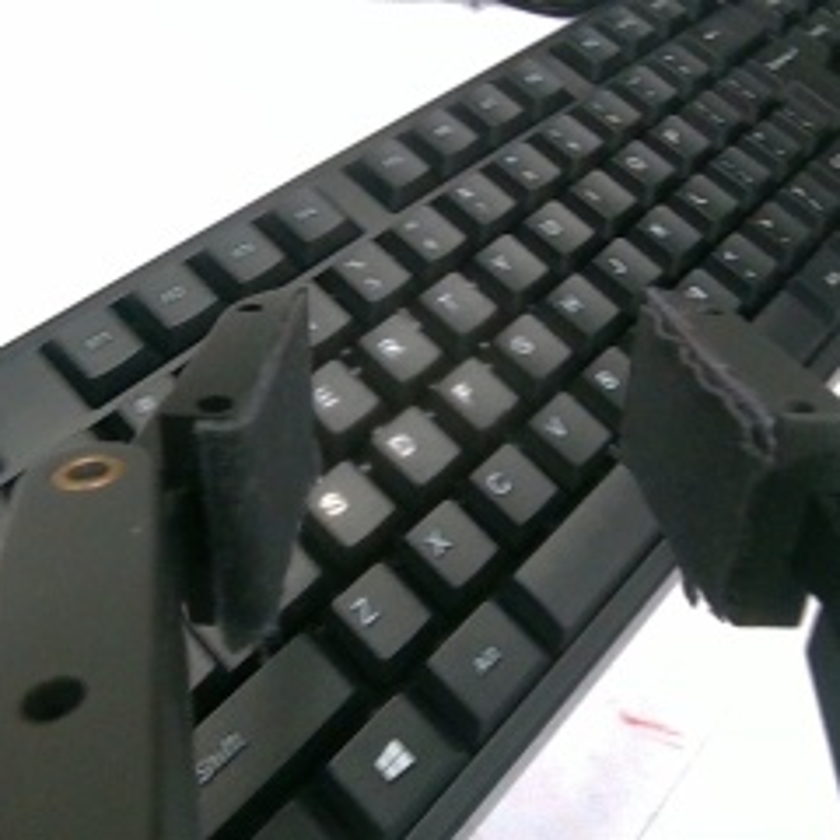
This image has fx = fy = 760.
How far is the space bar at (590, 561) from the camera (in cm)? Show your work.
True span ≈ 1.6 cm
Edges: (558, 532), (617, 586)
Span in pixels = √((617 − 558)² + (586 − 532)²) = 80 px
Depth = focal length × true span ÷ span in pixels = 760 × 1.6 ÷ 80 = 15.2 cm
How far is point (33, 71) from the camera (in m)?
0.220
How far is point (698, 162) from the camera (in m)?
0.214
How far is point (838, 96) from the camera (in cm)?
23.7
